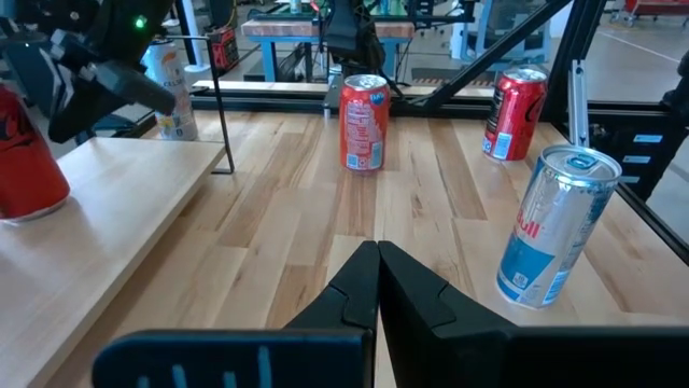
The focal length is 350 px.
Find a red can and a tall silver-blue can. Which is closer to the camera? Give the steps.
Red can: at (365, 121), depth ≈ 44.6 cm
Tall silver-blue can: at (557, 225), depth ≈ 25.8 cm
Compare the depths: 25.8 < 44.6
Closer: tall silver-blue can
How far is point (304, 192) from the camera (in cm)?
46.0
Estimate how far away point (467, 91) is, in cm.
70.4
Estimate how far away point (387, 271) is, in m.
0.086
